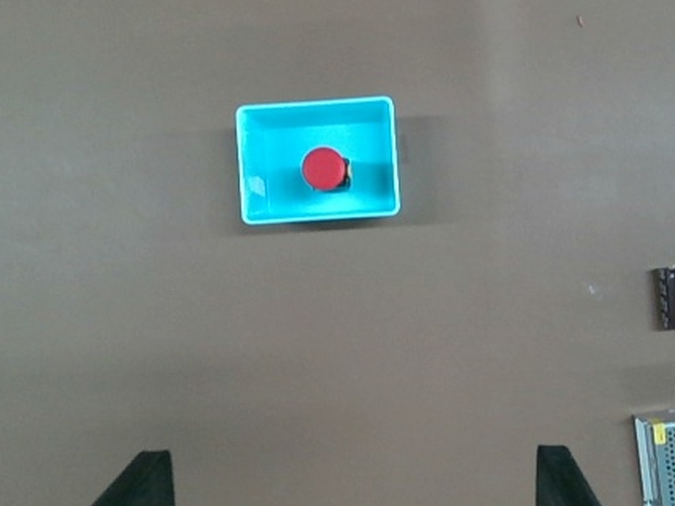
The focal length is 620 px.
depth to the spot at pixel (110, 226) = 65.5 centimetres.
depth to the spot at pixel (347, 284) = 62.9 centimetres.
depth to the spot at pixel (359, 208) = 62.6 centimetres.
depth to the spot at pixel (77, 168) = 65.7 centimetres.
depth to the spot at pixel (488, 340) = 61.5 centimetres.
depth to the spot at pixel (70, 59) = 65.6 centimetres.
